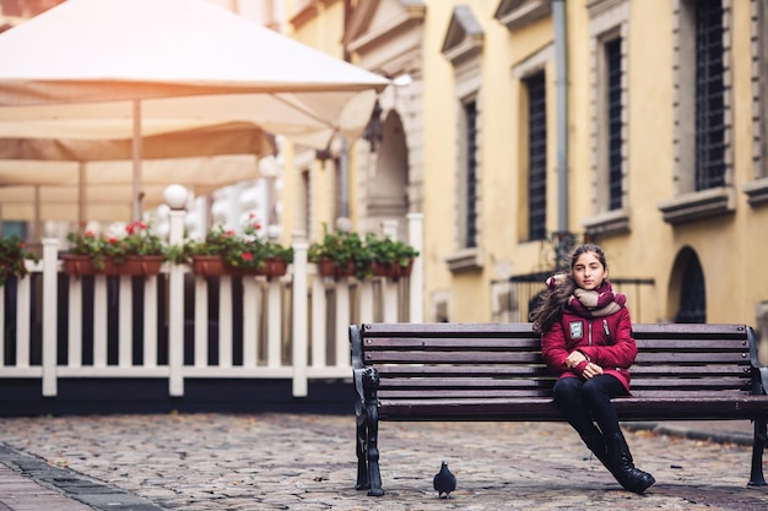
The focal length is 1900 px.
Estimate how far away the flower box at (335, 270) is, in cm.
1501.6
